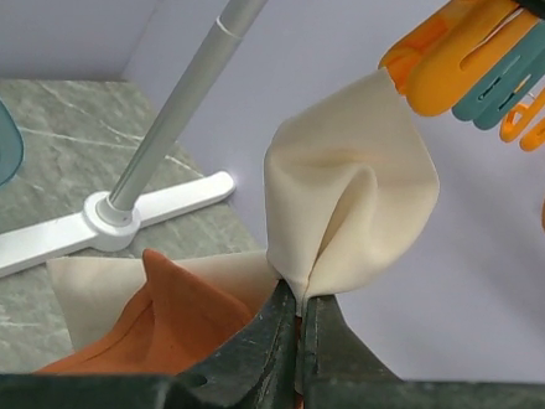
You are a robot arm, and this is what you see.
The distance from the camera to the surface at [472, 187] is 19 in.
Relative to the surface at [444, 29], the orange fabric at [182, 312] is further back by 2 in.
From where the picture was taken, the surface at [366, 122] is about 5 in away.
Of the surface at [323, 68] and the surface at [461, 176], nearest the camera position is the surface at [461, 176].
